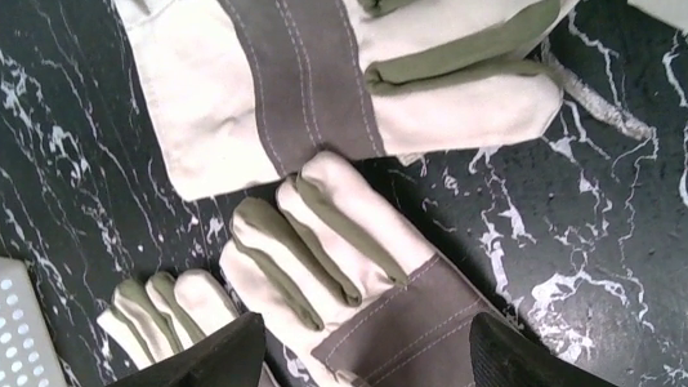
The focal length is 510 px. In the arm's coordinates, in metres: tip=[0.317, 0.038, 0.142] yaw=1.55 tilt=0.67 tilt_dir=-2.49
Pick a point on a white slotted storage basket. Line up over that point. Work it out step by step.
White slotted storage basket: pixel (12, 373)
Where the gripper would land: (482, 216)
Error right in the picture ≈ -0.400 m
Error up in the picture ≈ -0.184 m
Picture right, in the arm's axes = (cos(yaw), sin(yaw)) = (cos(1.55), sin(1.55)) = (0.021, 1.000)
Picture up, in the arm's axes = (-sin(yaw), cos(yaw)) = (-1.000, 0.021)
Move = error right × picture right + error up × picture up = -0.400 × (0.021, 1.000) + (-0.184) × (-1.000, 0.021) = (0.176, -0.404) m
New position = tip + move = (0.317, 0.038) + (0.176, -0.404) = (0.493, -0.366) m
Distance to move = √(0.176² + (-0.404)²) = 0.441 m
Lined up before the move (within 0.02 m)? 0.441 ≥ 0.02, so no
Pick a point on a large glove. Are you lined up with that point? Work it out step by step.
Large glove: pixel (278, 49)
Where the gripper would land: (482, 216)
Error right in the picture ≈ -0.110 m
Error up in the picture ≈ 0.080 m
Picture right, in the arm's axes = (cos(yaw), sin(yaw)) = (cos(1.55), sin(1.55)) = (0.021, 1.000)
Picture up, in the arm's axes = (-sin(yaw), cos(yaw)) = (-1.000, 0.021)
Move = error right × picture right + error up × picture up = -0.110 × (0.021, 1.000) + 0.080 × (-1.000, 0.021) = (-0.082, -0.108) m
New position = tip + move = (0.317, 0.038) + (-0.082, -0.108) = (0.235, -0.070) m
Distance to move = √((-0.082)² + (-0.108)²) = 0.136 m
Lined up (within 0.02 m)? 0.136 ≥ 0.02, so no
